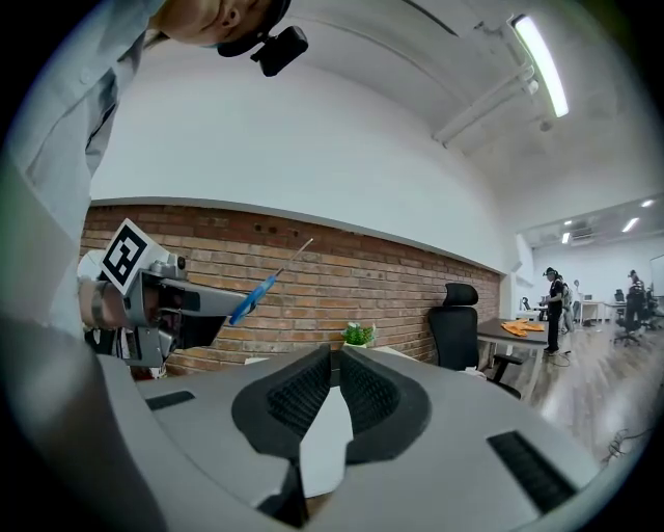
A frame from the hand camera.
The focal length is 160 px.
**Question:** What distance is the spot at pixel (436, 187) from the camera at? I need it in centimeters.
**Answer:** 112.7 centimeters

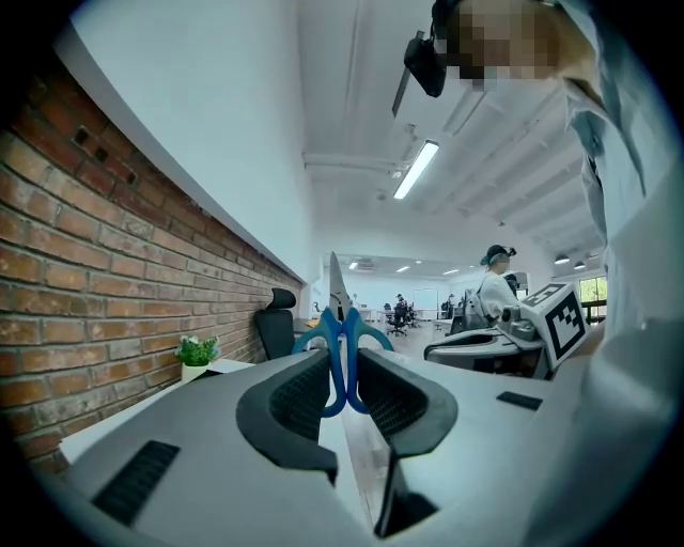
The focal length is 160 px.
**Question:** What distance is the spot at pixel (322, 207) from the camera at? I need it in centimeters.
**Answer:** 338.5 centimeters

